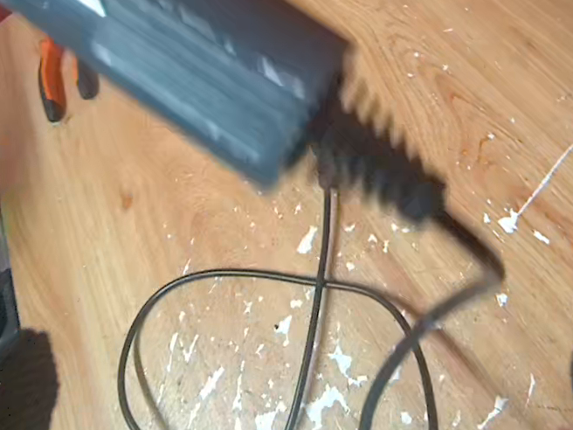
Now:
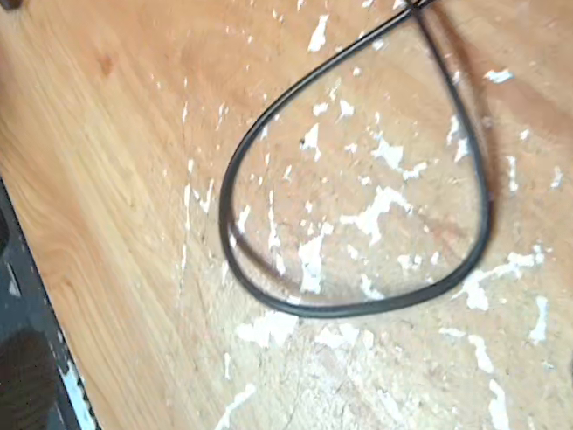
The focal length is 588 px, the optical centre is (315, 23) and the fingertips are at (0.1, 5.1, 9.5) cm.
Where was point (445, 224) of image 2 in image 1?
out of view
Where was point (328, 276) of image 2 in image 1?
out of view
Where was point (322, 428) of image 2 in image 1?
out of view
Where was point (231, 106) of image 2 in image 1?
[226, 276]
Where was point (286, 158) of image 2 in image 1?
[261, 337]
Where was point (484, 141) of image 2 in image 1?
[412, 373]
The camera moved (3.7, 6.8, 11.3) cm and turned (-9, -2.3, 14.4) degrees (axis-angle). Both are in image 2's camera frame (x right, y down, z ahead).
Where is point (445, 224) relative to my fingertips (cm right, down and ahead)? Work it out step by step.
Match in image 1: out of view, so can't triangulate
Depth ≈ 25.8 cm
Right of the camera ≈ 5.7 cm
Down from the camera ≈ 8.2 cm
Offset = (right, down, depth) - fingertips = (5.7, 8.2, 25.8) - (0.1, 5.1, 9.5) = (5.6, 3.1, 16.3) cm
Would closing now pinch that exact spot? no
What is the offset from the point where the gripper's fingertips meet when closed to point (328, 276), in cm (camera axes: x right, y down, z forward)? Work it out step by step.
Match in image 1: out of view, so can't triangulate
Depth ≈ 27.8 cm
Right of the camera ≈ 0.6 cm
Down from the camera ≈ 11.2 cm
Offset = (right, down, depth) - fingertips = (0.6, 11.2, 27.8) - (0.1, 5.1, 9.5) = (0.5, 6.1, 18.3) cm
Would closing now pinch that exact spot? no
